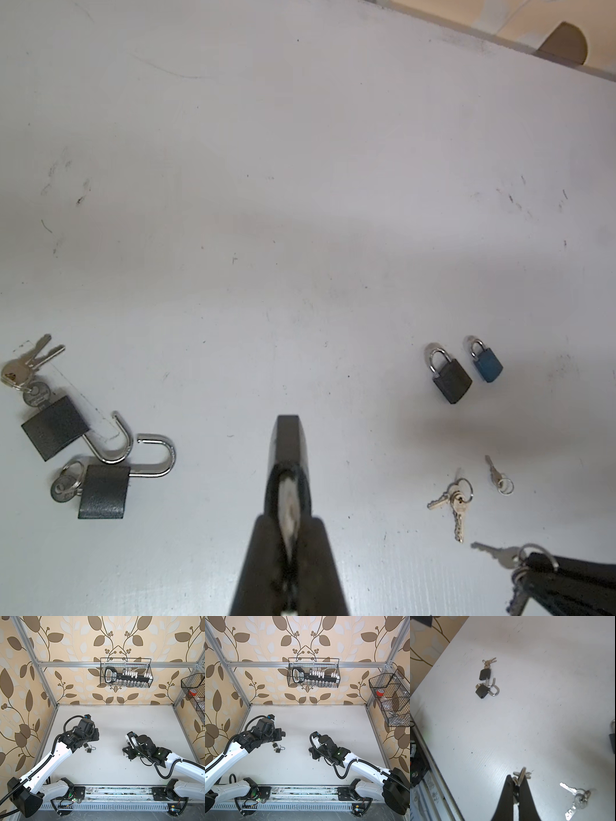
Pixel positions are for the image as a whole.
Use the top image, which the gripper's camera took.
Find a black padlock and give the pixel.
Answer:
[288, 449]

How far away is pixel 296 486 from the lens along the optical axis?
0.096 m

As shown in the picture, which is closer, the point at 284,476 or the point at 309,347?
the point at 284,476

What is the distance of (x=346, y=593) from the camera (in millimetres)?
308

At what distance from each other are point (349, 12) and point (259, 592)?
1.768 feet

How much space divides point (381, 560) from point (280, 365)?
178 mm

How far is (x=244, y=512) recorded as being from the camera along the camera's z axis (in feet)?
0.966

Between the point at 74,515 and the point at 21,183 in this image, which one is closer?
the point at 74,515

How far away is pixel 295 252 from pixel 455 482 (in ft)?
0.828

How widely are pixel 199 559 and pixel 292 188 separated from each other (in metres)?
0.305

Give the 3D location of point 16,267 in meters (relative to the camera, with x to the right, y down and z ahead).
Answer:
(-0.215, -0.028, 0.276)

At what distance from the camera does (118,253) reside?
30.4 cm

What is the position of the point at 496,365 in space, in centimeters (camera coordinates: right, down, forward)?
(19.4, 5.6, 40.6)

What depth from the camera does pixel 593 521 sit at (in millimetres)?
418

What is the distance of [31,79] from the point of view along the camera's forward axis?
0.311m

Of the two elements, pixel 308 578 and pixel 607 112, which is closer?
pixel 308 578

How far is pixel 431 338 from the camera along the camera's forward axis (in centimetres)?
39.6

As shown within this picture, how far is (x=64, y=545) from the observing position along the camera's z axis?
249mm
